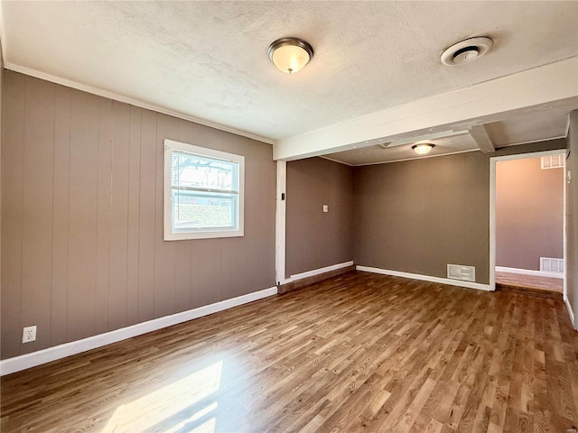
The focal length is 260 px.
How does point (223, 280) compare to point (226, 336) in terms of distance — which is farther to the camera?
point (223, 280)

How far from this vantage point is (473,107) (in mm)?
2324

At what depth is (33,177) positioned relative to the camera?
219 centimetres

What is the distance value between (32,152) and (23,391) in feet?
6.14

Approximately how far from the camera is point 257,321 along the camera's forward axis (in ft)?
10.4

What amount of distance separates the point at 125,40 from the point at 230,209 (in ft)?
7.34

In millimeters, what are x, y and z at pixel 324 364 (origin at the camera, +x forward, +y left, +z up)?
(2240, -313, -1302)

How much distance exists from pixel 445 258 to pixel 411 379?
3.59 m

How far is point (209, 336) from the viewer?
276 centimetres

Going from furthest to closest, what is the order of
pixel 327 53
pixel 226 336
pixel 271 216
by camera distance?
pixel 271 216 > pixel 226 336 > pixel 327 53

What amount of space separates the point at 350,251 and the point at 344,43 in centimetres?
496

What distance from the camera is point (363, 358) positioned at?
235 centimetres

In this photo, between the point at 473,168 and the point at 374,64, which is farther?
the point at 473,168

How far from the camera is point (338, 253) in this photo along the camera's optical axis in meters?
5.76

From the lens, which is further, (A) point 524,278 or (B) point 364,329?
(A) point 524,278

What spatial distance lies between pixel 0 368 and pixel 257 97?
3.19 metres

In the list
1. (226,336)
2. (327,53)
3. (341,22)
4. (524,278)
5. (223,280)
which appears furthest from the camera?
(524,278)

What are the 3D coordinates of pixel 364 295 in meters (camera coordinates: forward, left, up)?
(4.23, -1.25, -1.31)

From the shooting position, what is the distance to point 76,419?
1.63 metres

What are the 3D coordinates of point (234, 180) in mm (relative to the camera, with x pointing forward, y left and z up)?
(3699, 791, 516)

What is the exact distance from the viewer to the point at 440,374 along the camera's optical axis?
210cm

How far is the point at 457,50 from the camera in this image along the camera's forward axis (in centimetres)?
180

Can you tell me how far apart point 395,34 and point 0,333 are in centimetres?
371
